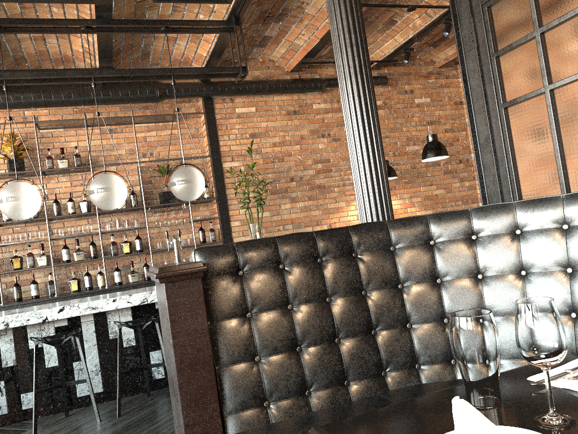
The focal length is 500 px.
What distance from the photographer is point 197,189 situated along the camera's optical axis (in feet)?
15.7

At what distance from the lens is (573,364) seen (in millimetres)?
1300

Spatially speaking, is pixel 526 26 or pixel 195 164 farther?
pixel 195 164

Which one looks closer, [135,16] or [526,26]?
[526,26]

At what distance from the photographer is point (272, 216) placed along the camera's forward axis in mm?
6836

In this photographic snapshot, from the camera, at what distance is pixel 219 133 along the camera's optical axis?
666 cm

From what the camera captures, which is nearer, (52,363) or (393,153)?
(52,363)

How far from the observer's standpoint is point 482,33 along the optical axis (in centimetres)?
297

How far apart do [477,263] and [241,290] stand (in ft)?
3.37

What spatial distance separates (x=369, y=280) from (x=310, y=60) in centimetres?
507

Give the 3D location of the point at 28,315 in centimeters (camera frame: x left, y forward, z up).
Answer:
(209, 402, -79)

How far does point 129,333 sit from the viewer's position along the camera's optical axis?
4455 millimetres

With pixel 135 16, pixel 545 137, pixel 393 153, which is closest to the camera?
pixel 545 137

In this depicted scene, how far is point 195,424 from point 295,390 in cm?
41

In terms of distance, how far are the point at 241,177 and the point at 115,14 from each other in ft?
8.53

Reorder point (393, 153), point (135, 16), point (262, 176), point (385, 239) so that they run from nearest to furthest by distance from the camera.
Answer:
point (385, 239) < point (135, 16) < point (262, 176) < point (393, 153)

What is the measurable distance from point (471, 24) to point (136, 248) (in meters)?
4.80

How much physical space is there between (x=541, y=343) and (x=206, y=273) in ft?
4.39

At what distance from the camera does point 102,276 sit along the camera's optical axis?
6192mm

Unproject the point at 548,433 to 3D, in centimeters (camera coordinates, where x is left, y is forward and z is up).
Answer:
(-49, 95, -41)

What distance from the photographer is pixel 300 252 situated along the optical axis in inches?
85.0

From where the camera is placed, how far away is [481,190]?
10.2ft

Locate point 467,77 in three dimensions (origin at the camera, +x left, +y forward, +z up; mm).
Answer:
(-1124, 3160, 878)
